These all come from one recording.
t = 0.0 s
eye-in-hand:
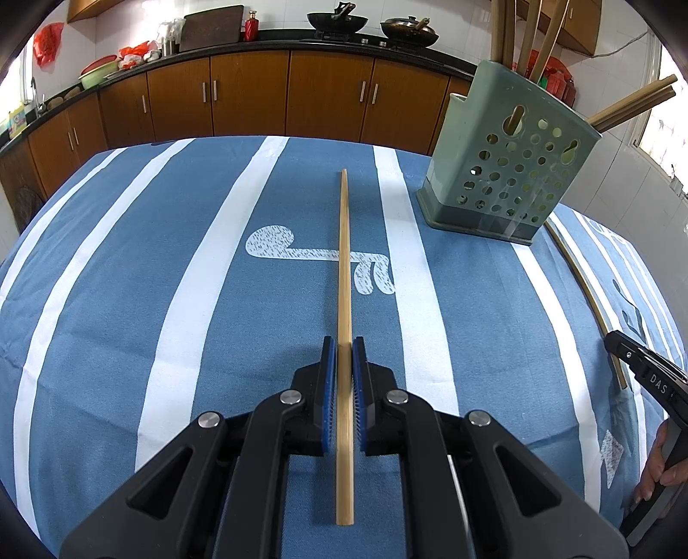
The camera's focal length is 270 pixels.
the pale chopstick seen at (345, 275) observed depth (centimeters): 15.4
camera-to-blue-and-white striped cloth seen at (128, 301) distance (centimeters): 12.4
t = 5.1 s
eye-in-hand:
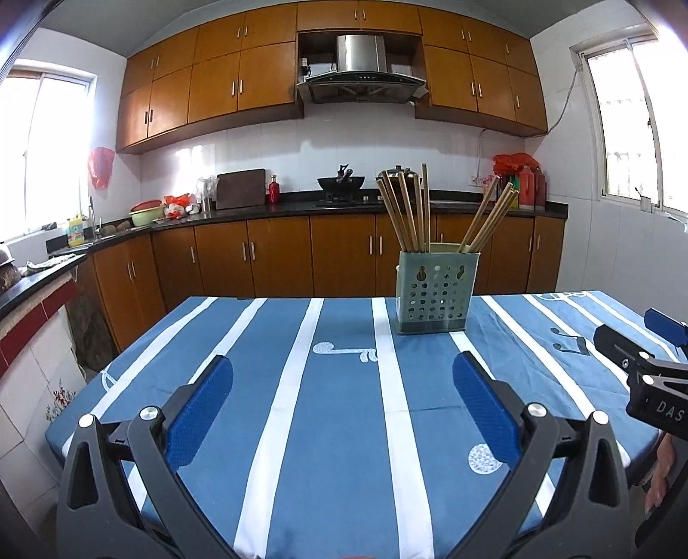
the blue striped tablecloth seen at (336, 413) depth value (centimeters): 27.0
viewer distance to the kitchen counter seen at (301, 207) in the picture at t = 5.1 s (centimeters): 155.1
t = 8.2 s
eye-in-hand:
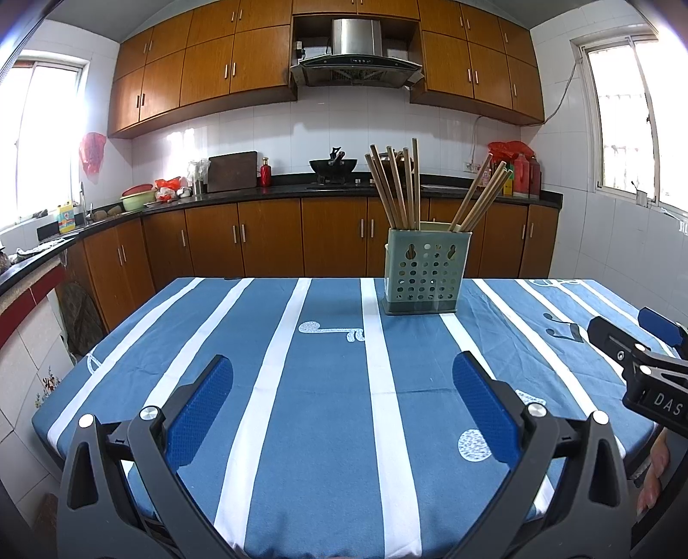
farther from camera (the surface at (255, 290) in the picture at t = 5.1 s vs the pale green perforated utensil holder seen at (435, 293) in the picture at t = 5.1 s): surface at (255, 290) in the picture at t = 5.1 s
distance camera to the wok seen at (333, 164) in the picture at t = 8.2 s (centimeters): 150.0
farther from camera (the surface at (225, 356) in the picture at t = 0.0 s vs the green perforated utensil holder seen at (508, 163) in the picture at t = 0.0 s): green perforated utensil holder seen at (508, 163) in the picture at t = 0.0 s
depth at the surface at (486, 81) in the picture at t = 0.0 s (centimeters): 11.1
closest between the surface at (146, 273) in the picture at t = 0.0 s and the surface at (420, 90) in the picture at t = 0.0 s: surface at (146, 273) in the picture at t = 0.0 s
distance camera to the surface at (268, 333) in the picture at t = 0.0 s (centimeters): 13.0
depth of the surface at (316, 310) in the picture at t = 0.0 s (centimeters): 14.3
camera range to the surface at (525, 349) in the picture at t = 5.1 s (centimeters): 35.0
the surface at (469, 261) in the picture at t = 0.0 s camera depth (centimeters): 18.8
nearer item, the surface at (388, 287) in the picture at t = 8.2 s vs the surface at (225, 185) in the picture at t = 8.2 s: surface at (388, 287) in the picture at t = 8.2 s
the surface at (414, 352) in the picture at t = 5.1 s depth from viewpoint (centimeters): 37.9
